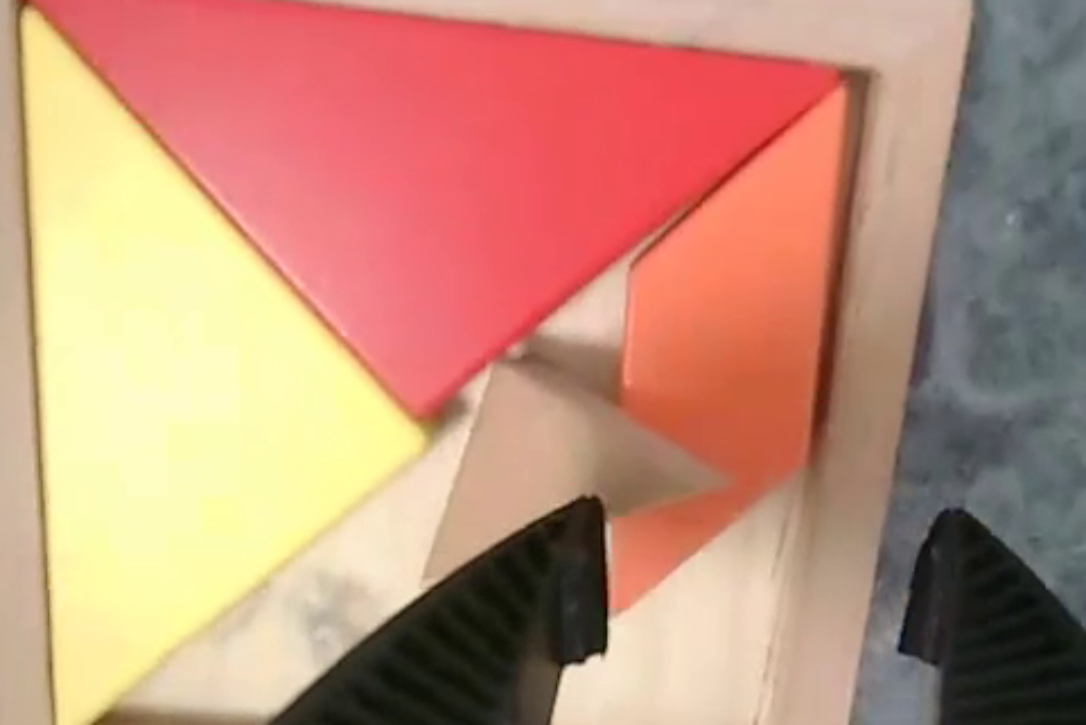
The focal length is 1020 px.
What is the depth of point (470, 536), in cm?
14.8
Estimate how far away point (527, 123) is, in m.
0.133
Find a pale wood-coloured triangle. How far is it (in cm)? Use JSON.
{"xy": [540, 466], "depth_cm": 14.4}
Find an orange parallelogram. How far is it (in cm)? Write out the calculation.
Location: (734, 339)
Edge pixels: (626, 335), (826, 359)
Apparent span = √((826 − 626)² + (359 − 335)²) = 201 px
Actual span ≈ 2.8 cm
Distance from the camera = focal length × actual span ÷ apparent span = 1020 × 2.8 ÷ 201 = 14.2 cm
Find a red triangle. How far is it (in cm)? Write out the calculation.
Location: (441, 145)
Edge pixels: (386, 387), (430, 19)
Apparent span = √((430 − 386)² + (387 − 19)²) = 371 px
Actual span ≈ 4.8 cm
Distance from the camera = focal length × actual span ÷ apparent span = 1020 × 4.8 ÷ 371 = 13.2 cm
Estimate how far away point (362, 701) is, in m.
0.092
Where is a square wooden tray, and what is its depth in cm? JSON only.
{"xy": [881, 283], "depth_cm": 14.0}
